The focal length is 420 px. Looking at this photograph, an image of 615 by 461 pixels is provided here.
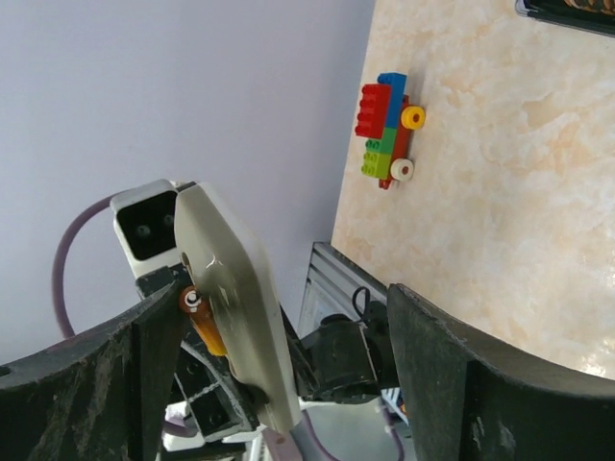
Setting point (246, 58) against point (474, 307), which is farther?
point (246, 58)

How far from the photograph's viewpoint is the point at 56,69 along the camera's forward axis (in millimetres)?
532

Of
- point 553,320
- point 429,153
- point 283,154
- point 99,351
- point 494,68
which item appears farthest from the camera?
point 283,154

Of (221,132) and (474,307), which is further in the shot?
(221,132)

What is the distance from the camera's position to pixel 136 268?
0.27 metres

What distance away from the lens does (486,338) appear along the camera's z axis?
0.10m

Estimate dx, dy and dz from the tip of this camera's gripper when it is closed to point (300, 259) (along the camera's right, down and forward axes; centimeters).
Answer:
(-0.6, 3.3, 62.4)

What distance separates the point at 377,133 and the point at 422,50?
123 mm

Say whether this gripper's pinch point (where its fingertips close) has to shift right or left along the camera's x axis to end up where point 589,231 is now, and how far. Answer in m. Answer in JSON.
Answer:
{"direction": "right", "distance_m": 0.233}

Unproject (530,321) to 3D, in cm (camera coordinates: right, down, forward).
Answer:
(20.2, 8.2, 37.8)

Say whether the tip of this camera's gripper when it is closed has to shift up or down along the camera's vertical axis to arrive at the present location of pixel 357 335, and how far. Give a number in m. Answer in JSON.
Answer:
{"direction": "down", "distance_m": 0.091}

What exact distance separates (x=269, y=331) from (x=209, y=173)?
549 mm

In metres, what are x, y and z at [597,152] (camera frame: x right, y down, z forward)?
(0.229, -0.062, 0.331)

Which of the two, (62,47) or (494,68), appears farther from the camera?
(62,47)

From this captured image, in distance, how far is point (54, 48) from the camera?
525 millimetres

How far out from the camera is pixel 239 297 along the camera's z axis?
4.88 inches

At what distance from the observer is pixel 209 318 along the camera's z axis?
14.3 cm

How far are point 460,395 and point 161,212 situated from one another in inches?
8.73

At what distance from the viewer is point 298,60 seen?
0.66 meters

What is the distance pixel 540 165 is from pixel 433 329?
33.6 cm

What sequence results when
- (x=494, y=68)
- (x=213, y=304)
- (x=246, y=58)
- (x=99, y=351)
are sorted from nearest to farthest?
1. (x=99, y=351)
2. (x=213, y=304)
3. (x=494, y=68)
4. (x=246, y=58)

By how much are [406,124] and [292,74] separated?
0.24 m

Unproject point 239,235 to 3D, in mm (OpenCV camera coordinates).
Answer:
(-20, 2, 123)

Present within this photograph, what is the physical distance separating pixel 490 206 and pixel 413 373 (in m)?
0.35

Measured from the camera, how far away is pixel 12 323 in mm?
605

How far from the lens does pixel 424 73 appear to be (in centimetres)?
51.8

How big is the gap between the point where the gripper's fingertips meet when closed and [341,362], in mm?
301
